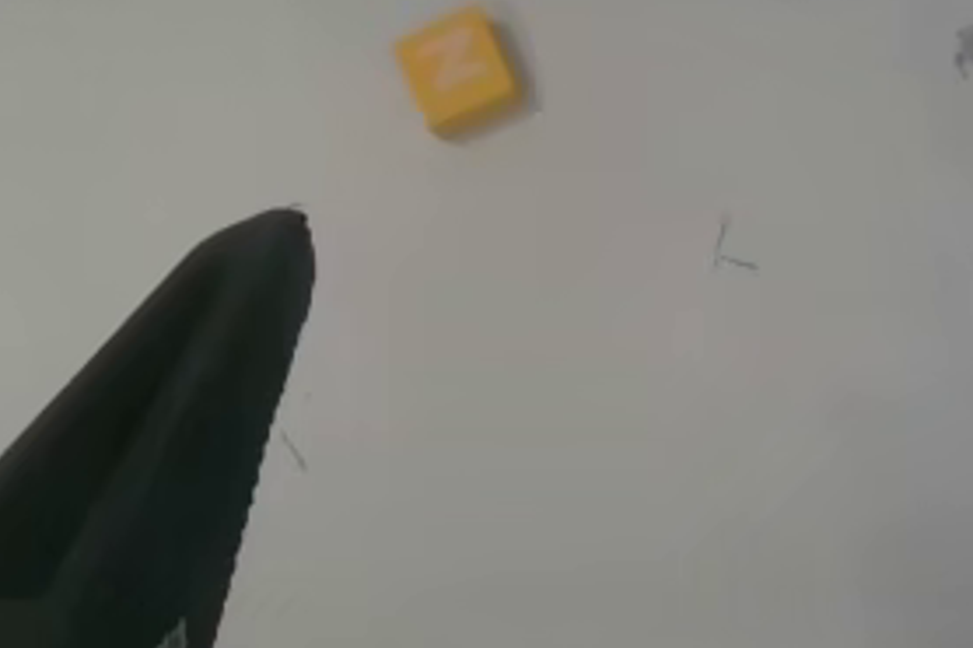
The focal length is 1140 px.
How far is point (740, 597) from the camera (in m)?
0.339
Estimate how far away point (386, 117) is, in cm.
35.7
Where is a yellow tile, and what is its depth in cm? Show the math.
Position in the image: (449, 54)
Endpoints: (434, 21), (478, 120)
Apparent span = sqrt((478 - 434)^2 + (120 - 21)^2) = 108 px
True span: about 3.3 cm
Depth = focal length * true span / apparent span = 1140 * 3.3 / 108 = 34.8 cm
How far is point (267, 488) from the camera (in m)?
0.347
